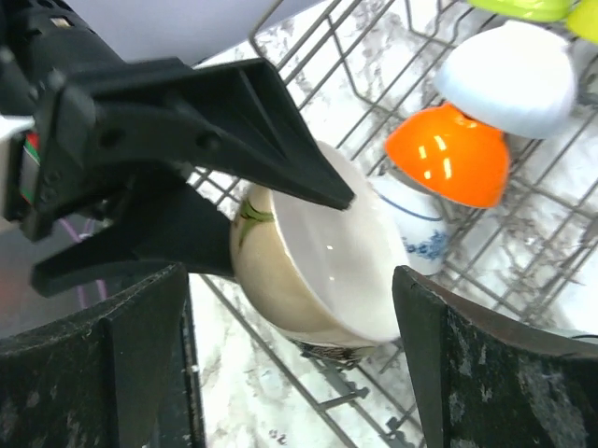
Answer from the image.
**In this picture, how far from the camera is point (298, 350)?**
roughly 41.2 centimeters

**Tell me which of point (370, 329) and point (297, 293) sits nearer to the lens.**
point (297, 293)

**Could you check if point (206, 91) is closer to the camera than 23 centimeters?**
yes

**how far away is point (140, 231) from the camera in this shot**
roughly 19.1 centimeters

